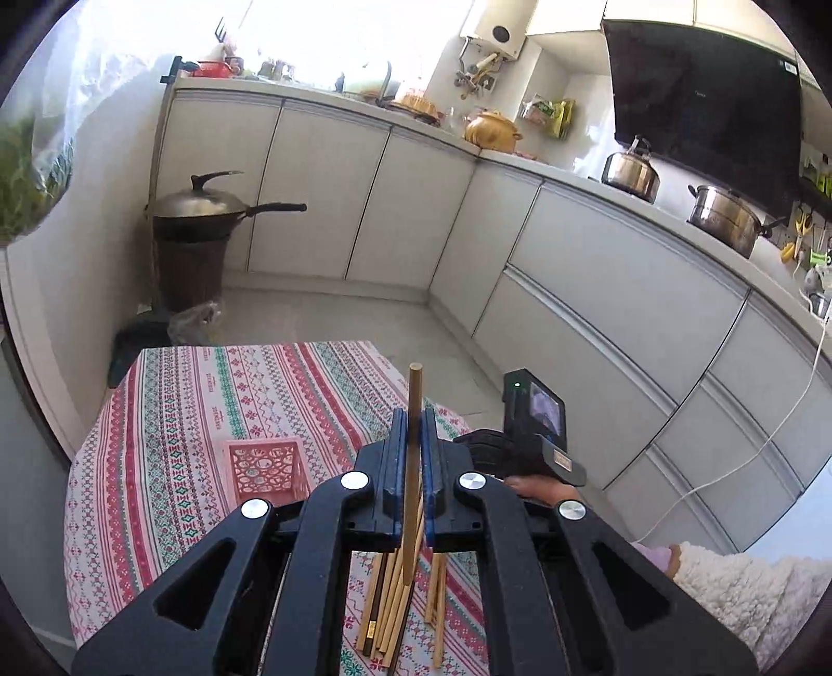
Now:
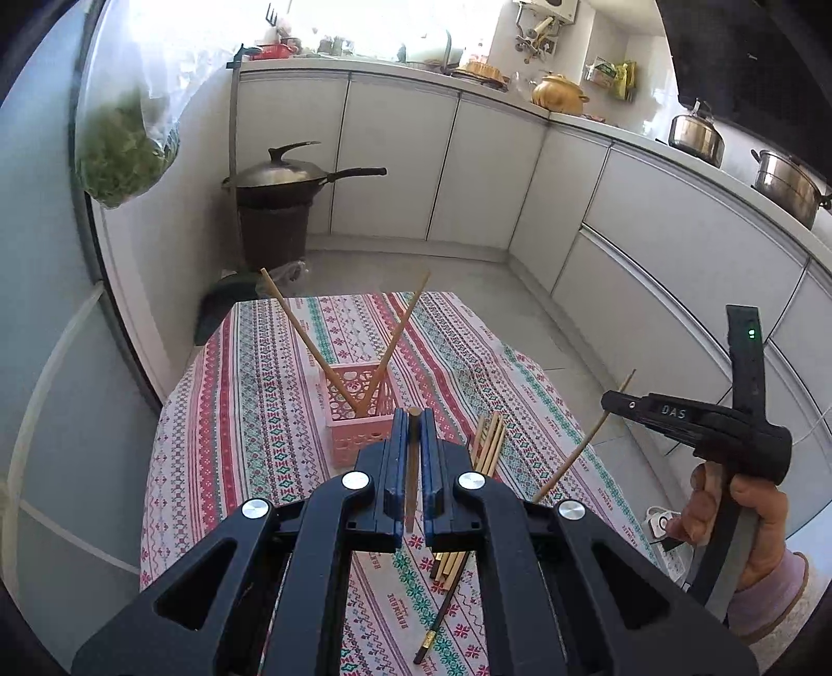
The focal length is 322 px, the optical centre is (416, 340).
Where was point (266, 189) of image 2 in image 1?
[184, 220]
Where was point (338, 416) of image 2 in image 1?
[247, 488]
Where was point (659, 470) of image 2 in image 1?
[595, 505]
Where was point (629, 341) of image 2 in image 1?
[556, 382]
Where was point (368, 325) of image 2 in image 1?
[278, 381]
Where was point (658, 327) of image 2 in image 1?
[587, 367]
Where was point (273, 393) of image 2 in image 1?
[179, 459]
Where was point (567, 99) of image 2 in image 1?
[500, 136]
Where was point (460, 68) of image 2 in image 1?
[396, 101]
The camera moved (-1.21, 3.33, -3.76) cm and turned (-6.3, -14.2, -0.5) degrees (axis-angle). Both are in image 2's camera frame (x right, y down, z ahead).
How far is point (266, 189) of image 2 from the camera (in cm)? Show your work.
Match in image 1: (184, 220)
Lens distortion: too large to triangulate
Estimated depth ~ 73.1 cm
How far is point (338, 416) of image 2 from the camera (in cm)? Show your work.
Match in image 1: (247, 488)
Lens distortion: too large to triangulate
Estimated depth ~ 38.3 cm
